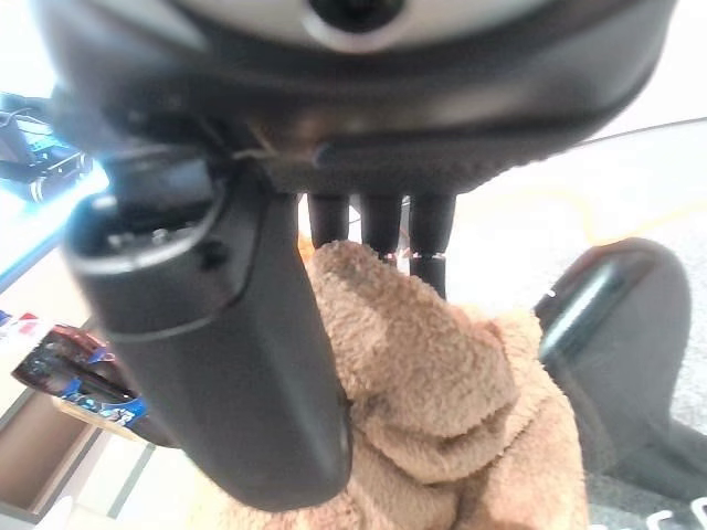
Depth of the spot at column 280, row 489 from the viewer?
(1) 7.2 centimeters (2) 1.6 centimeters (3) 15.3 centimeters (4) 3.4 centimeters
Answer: (1)
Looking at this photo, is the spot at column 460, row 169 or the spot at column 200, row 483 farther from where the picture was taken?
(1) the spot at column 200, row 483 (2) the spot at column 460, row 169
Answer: (1)
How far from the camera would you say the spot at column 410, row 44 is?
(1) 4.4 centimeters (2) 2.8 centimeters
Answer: (1)
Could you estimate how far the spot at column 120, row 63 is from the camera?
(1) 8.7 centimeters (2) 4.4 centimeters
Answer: (2)
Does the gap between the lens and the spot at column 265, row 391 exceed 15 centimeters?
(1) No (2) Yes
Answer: (1)
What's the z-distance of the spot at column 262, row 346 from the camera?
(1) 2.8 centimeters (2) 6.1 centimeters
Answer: (2)
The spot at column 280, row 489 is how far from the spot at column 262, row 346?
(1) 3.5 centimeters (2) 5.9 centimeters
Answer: (1)
